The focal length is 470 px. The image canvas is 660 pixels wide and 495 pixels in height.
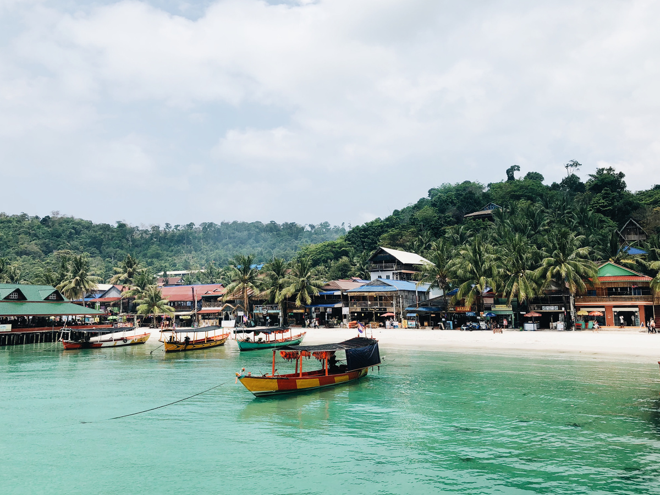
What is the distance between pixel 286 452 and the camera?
16.0 metres

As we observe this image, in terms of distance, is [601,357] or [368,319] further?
[368,319]

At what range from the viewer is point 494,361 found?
116 feet

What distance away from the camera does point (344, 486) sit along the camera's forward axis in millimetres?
13318

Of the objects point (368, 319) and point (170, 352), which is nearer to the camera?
point (170, 352)

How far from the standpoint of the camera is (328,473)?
14248mm

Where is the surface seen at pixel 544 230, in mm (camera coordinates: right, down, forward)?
(35374, -2838, 77250)

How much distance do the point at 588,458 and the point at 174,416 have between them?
16163mm

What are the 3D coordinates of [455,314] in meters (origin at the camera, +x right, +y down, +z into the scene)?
(16.40, 8.74, 61.03)

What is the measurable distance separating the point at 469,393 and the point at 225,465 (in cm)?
1399

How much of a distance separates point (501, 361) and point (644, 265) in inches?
1375

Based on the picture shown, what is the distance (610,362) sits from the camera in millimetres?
32747

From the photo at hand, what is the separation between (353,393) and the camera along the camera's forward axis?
25060 millimetres

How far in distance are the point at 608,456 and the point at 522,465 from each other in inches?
118

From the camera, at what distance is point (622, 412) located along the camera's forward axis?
1964 cm

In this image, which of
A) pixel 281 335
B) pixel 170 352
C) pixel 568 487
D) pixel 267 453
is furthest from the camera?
pixel 281 335

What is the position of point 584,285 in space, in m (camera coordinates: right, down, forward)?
(26.88, 4.00, 49.44)

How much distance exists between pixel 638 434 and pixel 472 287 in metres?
37.7

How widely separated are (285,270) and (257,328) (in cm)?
2164

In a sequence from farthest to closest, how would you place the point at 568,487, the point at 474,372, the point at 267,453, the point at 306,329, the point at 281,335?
the point at 306,329 > the point at 281,335 > the point at 474,372 > the point at 267,453 > the point at 568,487

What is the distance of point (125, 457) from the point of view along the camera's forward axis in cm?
1582

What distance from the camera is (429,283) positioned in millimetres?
68185
